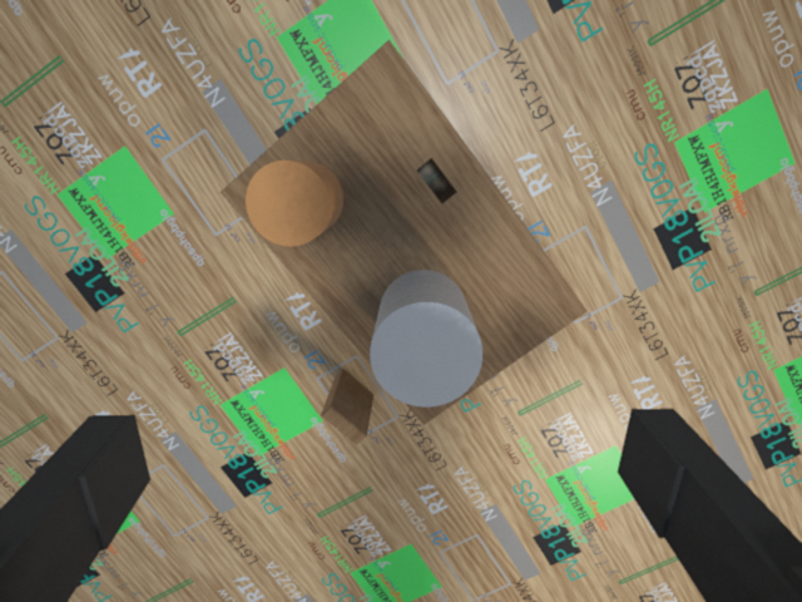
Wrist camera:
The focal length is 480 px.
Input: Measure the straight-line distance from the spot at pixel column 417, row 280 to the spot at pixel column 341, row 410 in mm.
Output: 91
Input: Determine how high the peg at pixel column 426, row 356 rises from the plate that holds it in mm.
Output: 64
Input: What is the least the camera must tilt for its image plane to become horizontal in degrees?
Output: 16
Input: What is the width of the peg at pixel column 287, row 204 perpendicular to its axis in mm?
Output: 37
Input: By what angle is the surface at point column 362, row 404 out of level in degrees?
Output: 90
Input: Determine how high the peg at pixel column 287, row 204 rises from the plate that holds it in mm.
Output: 43
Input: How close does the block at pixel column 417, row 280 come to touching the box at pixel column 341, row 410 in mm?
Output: 24
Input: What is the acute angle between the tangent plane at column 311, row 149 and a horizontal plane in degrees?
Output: 0
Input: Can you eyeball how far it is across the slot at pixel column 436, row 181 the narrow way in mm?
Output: 10
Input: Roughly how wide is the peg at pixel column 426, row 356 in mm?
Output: 49
